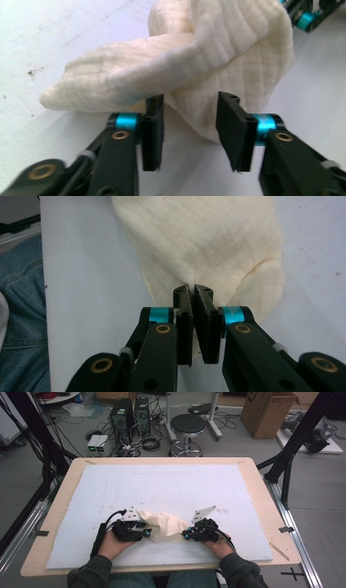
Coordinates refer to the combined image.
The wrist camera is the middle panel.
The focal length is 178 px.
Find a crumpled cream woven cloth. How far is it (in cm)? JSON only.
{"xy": [204, 241], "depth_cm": 11.6}
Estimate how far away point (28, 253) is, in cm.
27.4
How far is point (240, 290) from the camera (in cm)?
10.5
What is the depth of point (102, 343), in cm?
11.7
